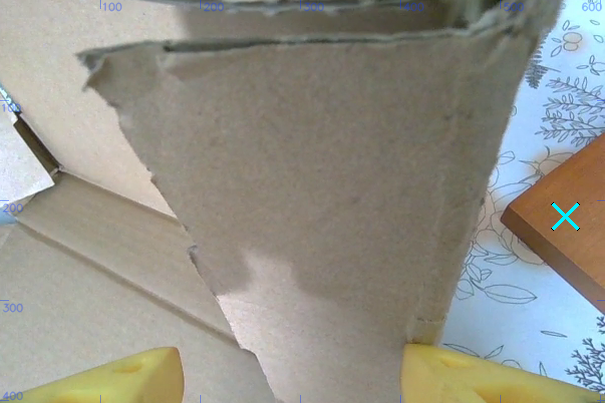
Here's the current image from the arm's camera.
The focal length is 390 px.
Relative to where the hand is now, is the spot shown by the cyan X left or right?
right
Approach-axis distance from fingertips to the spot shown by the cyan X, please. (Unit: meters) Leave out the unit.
0.078
